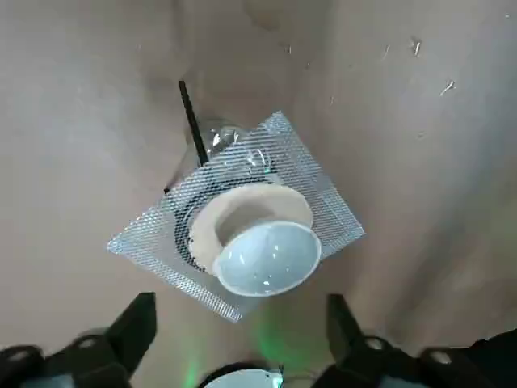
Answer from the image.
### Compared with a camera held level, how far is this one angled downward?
approximately 51 deg

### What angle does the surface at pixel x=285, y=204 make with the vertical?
approximately 80 deg

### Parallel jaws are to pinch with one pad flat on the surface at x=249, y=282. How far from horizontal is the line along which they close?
approximately 87 deg

